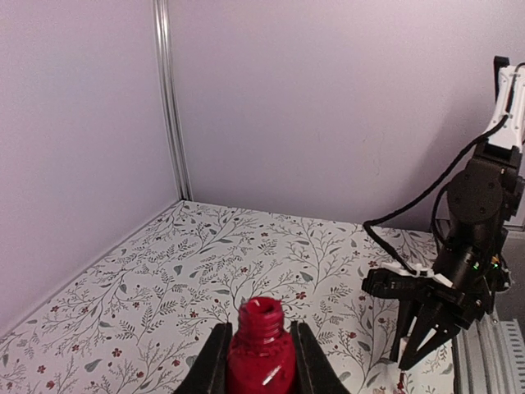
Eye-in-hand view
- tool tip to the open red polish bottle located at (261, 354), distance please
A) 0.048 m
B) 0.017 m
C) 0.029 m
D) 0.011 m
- C)
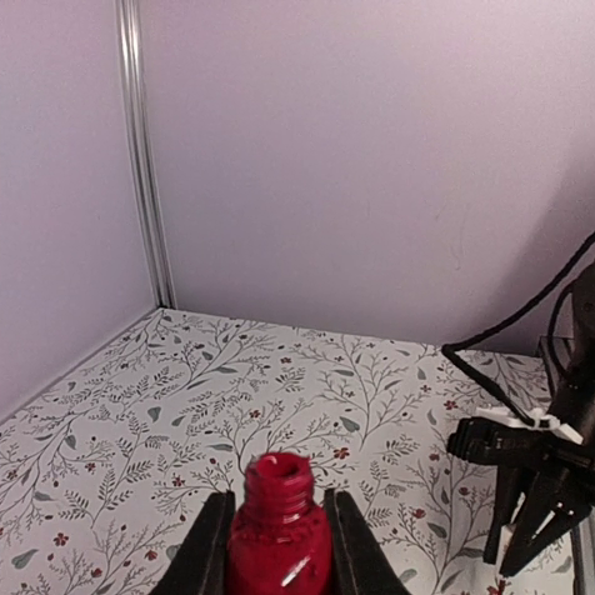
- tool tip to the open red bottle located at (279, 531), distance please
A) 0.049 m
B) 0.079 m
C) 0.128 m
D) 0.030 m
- D)
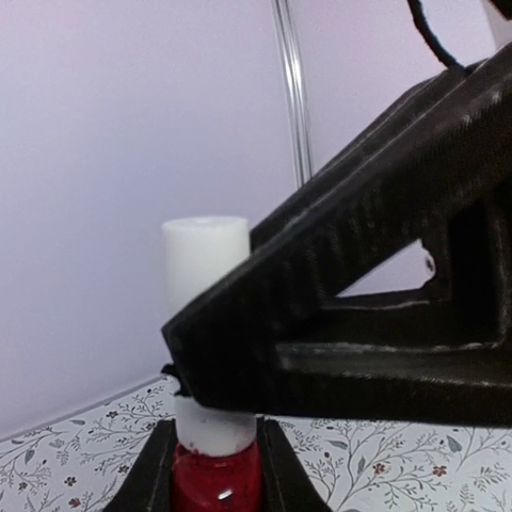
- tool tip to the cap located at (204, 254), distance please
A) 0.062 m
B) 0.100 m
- A)
